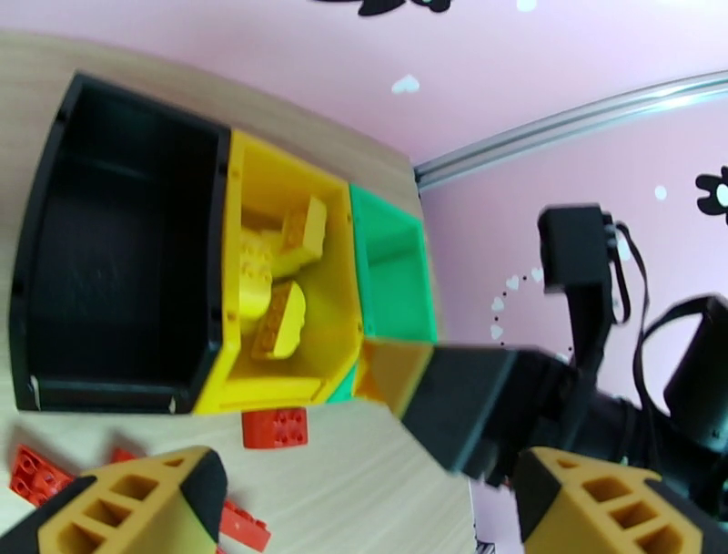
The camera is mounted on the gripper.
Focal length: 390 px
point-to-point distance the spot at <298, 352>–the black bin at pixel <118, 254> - 17 centimeters
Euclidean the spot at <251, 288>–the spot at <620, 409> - 23 centimeters
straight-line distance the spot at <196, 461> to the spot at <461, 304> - 61 centimeters
